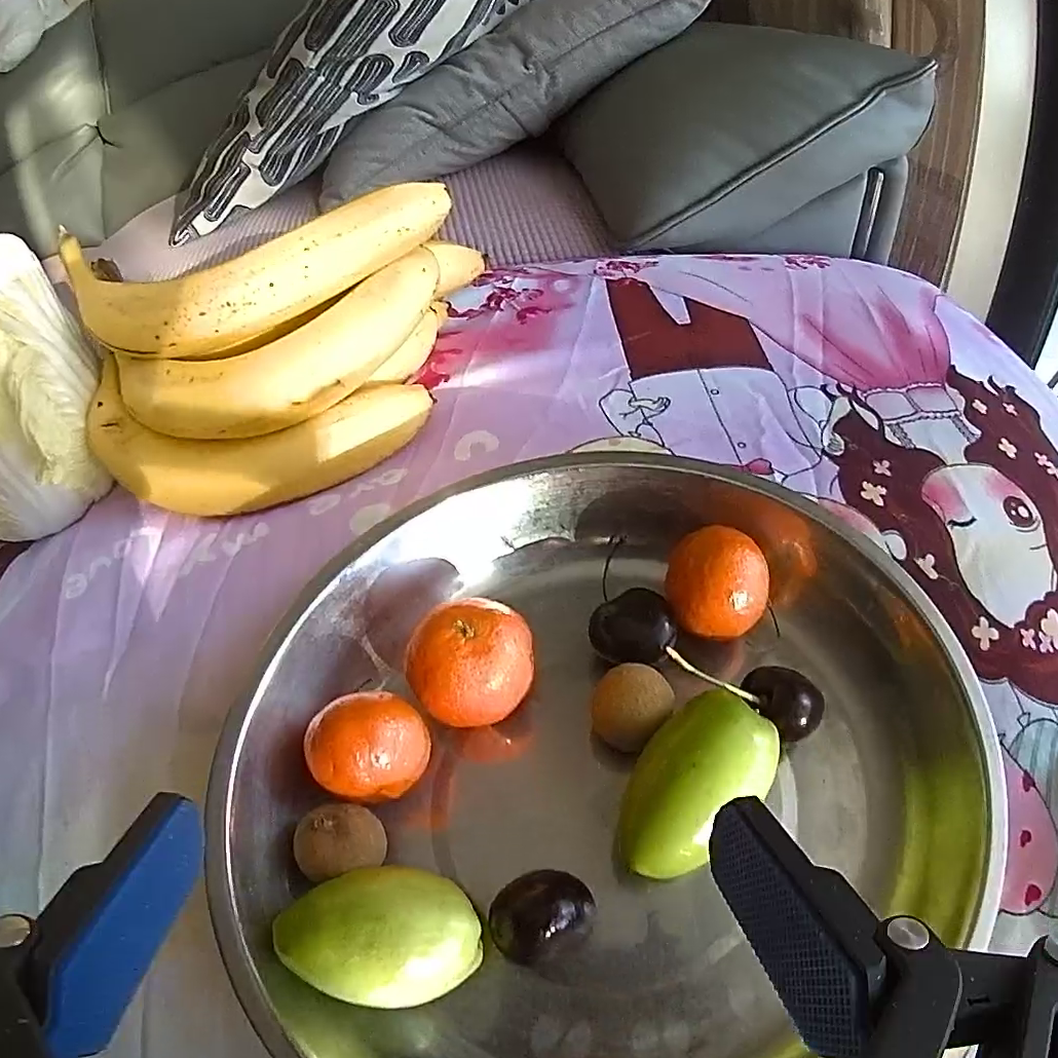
From the viewpoint of someone standing in front of the camera but facing away from the lens, on which side, left or right, does the orange at pixel 470,663 sit relative to the green mango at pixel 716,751?
=> left
In this photo, which edge of the green mango faces toward the orange at pixel 470,663: right or left?
=> left
